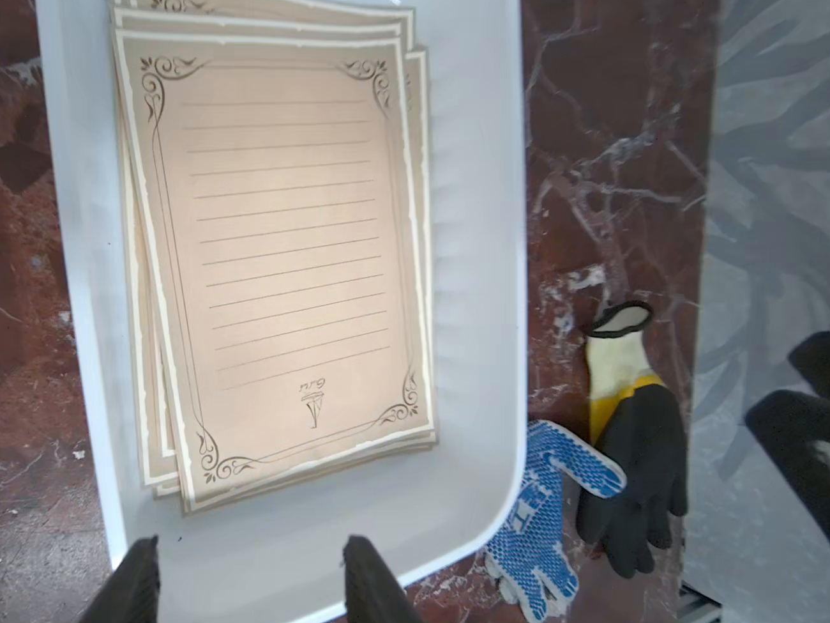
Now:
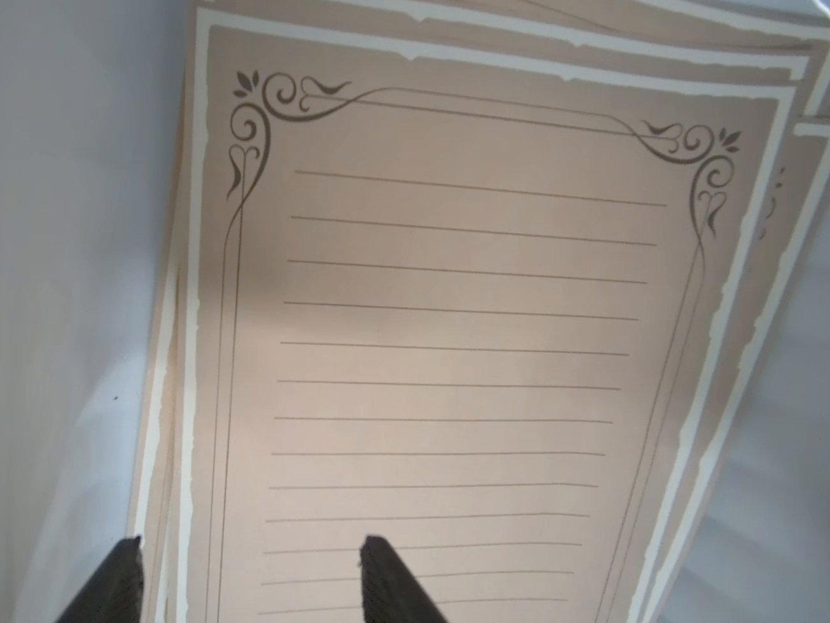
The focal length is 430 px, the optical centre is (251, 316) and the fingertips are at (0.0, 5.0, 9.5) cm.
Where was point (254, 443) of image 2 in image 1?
[191, 259]
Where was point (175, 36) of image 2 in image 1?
[107, 43]
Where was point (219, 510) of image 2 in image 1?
[182, 304]
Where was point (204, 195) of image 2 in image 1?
[136, 121]
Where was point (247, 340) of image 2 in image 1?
[175, 198]
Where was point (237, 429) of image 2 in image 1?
[180, 252]
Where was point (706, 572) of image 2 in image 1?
[444, 286]
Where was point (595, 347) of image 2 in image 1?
[355, 179]
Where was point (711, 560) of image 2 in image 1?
[444, 278]
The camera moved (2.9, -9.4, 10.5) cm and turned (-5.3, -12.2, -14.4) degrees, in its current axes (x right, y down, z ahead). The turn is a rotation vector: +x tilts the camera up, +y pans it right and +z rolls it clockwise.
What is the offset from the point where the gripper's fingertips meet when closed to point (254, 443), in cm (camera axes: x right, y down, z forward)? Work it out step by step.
Match in image 1: (191, 259)
Lens distortion: small
Without the rotation = (191, 259) rotated by (5.3, 12.2, 14.4) degrees = (303, 217)
Disparity in y = 217 - 443 = -226 px
Pixels from centre = 217 - 316 = -99 px
Depth = (focal length * move down - pixels from centre * move ahead) / disparity = (430 * (-9.4) - (-99) * 10.5) / (-226) = (-4042 - (-1039.5)) / (-226) = -3002.5 / (-226) = 13.3 cm
Right of the camera ≈ 0.1 cm
Down from the camera ≈ 3.7 cm
From the fingertips = (right, down, depth) - fingertips = (0.1, 3.7, 13.3) - (0.0, 5.0, 9.5) = (0.1, -1.3, 3.8) cm
Between the fingers? no
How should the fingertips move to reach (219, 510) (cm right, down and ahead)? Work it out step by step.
Match in image 1: (182, 304)
Lens distortion: small
Without the rotation = (182, 304) rotated by (5.3, 12.2, 14.4) degrees = (283, 259)
Disparity in y = 259 - 510 = -251 px
Pixels from centre = 259 - 316 = -57 px
Depth = (focal length * move down - pixels from centre * move ahead) / disparity = (430 * (-9.4) - (-57) * 10.5) / (-251) = (-4042 - (-598.5)) / (-251) = -3443.5 / (-251) = 13.7 cm
Right of the camera ≈ -1.0 cm
Down from the camera ≈ 5.8 cm
From the fingertips = (right, down, depth) - fingertips = (-1.0, 5.8, 13.7) - (0.0, 5.0, 9.5) = (-1.0, 0.8, 4.2) cm
Between the fingers? no
